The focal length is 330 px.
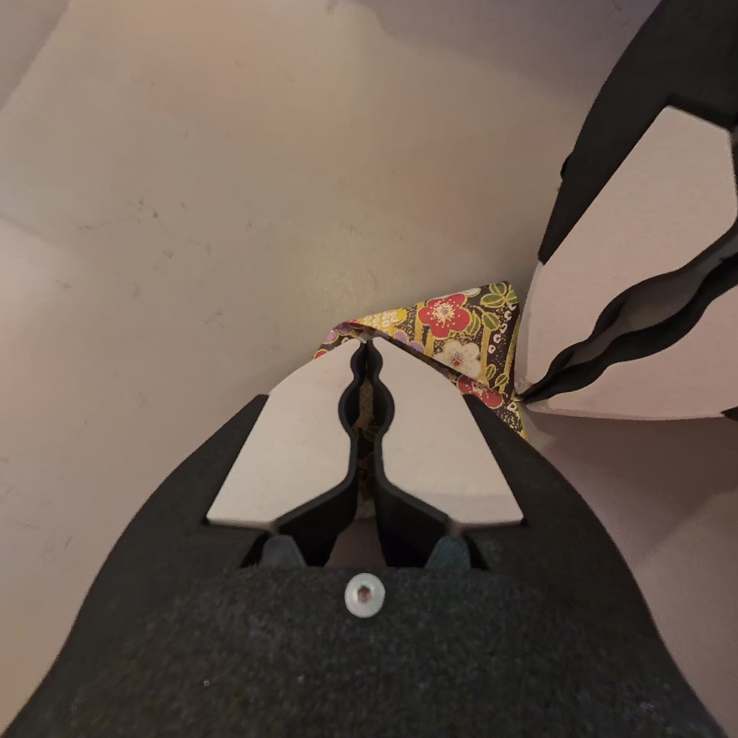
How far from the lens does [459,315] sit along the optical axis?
5.21 inches

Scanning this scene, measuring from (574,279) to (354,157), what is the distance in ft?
0.398

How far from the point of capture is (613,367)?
0.095 meters

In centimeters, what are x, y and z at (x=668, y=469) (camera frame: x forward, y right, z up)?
(13.0, 11.9, -4.0)

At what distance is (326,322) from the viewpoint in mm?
150

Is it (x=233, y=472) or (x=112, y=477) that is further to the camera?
(x=112, y=477)

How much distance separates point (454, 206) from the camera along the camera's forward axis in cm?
15.1

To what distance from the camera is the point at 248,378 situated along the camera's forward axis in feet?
0.493

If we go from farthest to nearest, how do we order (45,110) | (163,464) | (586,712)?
(45,110) > (163,464) > (586,712)

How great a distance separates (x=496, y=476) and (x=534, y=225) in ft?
0.410

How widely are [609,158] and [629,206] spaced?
0.040 ft

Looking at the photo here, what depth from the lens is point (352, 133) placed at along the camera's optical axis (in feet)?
0.527

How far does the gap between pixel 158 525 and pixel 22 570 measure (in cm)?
15.5

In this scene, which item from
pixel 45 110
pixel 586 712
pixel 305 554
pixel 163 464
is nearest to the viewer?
pixel 586 712

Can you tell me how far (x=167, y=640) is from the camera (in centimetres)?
4.5

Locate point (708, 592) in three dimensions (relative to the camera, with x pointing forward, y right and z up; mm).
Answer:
(123, 127, -84)

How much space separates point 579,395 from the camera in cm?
10.6

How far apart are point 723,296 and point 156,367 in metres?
0.198

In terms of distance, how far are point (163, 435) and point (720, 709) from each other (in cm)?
24.1

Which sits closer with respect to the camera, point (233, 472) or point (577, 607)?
point (577, 607)

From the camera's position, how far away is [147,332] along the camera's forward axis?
0.157 metres

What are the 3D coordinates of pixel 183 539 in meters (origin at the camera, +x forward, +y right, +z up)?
(0.060, -0.034, -0.031)

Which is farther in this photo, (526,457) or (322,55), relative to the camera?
(322,55)
